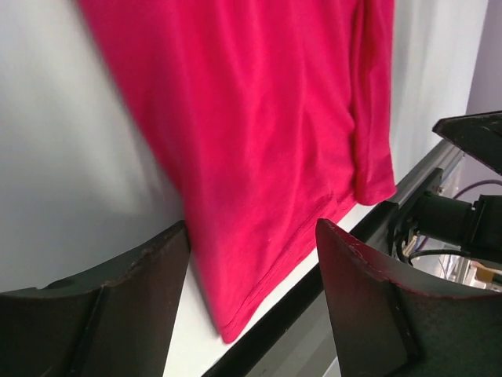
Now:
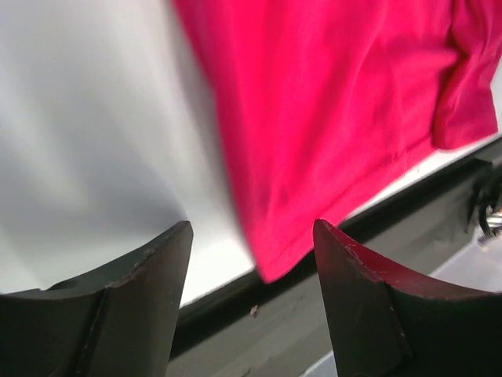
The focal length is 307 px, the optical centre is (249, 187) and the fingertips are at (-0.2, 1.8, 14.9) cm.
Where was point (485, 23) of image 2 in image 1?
[370, 104]
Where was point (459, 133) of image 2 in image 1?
[375, 192]
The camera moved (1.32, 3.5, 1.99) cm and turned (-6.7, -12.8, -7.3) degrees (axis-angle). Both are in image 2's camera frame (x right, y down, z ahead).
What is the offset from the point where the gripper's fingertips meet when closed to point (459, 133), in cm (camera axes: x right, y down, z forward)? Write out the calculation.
Match in image 1: (375, 192)
Lens distortion: small
Without the rotation = (375, 192) rotated by (6.7, 12.8, 7.3) degrees = (466, 177)
Disparity in y = 177 - 133 = 44 px
Pixels from centre = 177 - 187 = -10 px
Depth = (focal length × move down - pixels from centre × move ahead) / disparity = (307 × 3.5 - (-10) × 1.99) / 44 = (1074.5 - (-19.9)) / 44 = 1094.4 / 44 = 24.9 cm
Right of the camera ≈ 17.3 cm
Down from the camera ≈ -4.3 cm
From the fingertips = (right, down, depth) - fingertips = (17.3, -4.3, 24.9) - (-0.2, 1.8, 14.9) = (17.5, -6.1, 10.0) cm
Between the fingers? no
